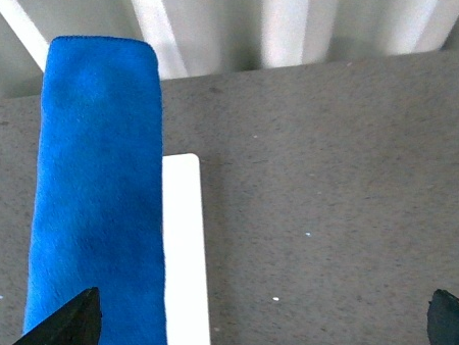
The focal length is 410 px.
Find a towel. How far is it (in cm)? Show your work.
Pixel: (96, 224)
Edge pixels: (31, 250), (163, 245)
Apparent span = √((163 - 31)² + (250 - 245)²) = 132 px
Actual span ≈ 9.3 cm
Depth = focal length · actual span / apparent span = 410 · 9.3 / 132 = 28.9 cm
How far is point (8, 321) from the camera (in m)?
0.433
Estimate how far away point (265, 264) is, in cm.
43.5
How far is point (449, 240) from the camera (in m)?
0.432
